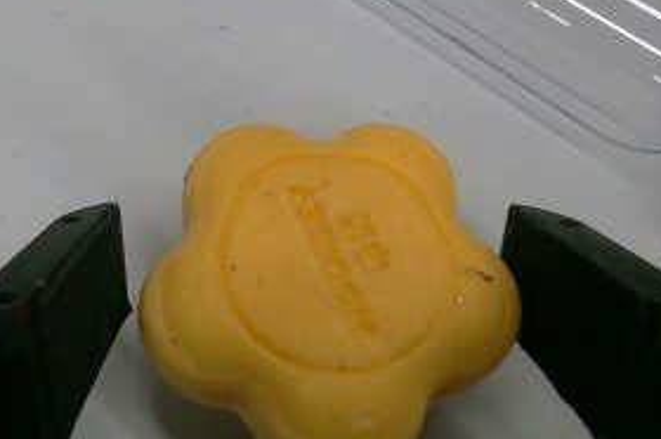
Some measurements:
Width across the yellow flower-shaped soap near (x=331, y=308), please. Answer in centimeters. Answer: About 6 cm.
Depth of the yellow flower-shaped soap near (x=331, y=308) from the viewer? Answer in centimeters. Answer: About 8 cm.
